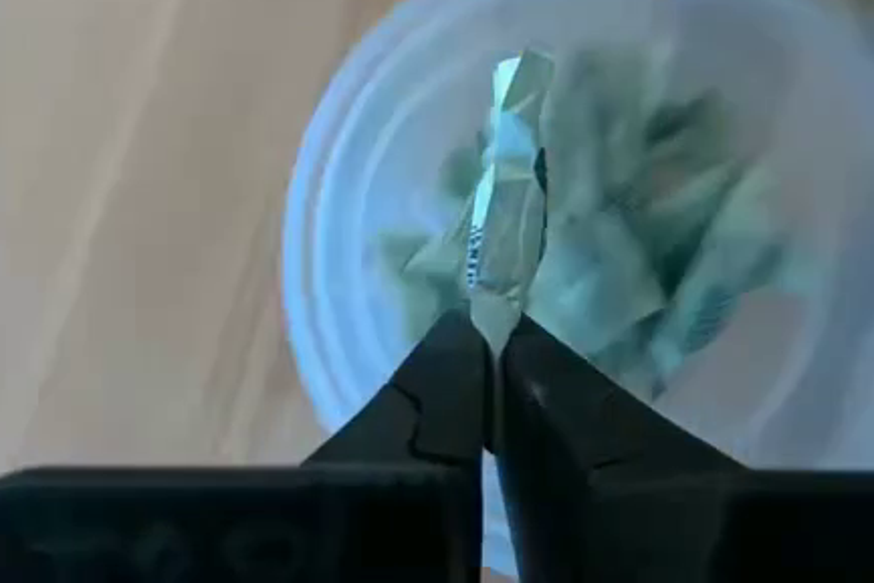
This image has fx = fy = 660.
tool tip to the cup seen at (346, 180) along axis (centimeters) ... 9
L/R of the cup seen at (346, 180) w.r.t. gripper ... left
